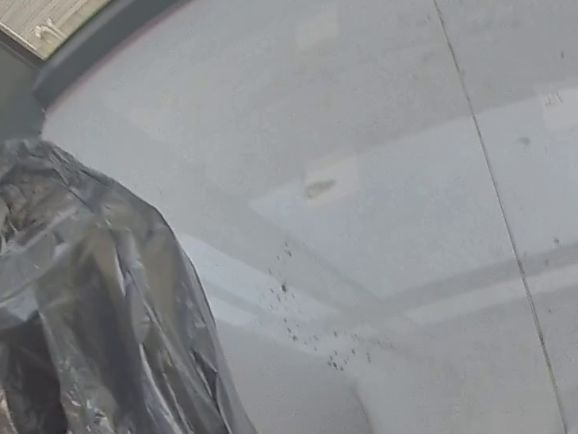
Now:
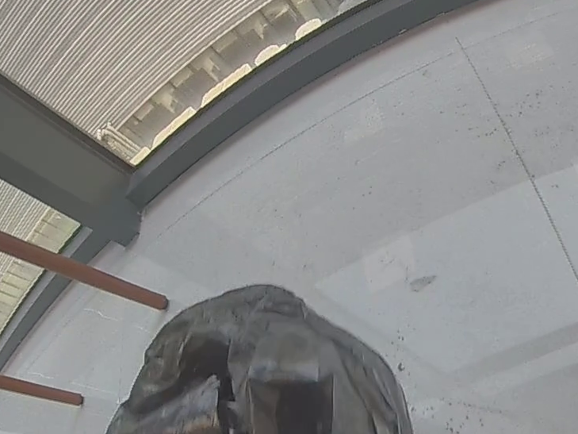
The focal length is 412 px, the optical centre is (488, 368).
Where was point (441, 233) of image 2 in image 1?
[346, 132]
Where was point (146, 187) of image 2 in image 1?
[53, 81]
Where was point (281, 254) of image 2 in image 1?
[172, 153]
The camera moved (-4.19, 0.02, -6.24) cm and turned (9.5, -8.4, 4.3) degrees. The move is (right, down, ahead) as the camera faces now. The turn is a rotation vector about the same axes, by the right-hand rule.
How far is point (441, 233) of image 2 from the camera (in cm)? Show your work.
Match in image 1: (346, 132)
Lens distortion: too large to triangulate
Depth by eye ≈ 47.3 cm
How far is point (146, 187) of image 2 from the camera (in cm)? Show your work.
Match in image 1: (53, 81)
Lens distortion: too large to triangulate
Depth by eye ≈ 67.6 cm
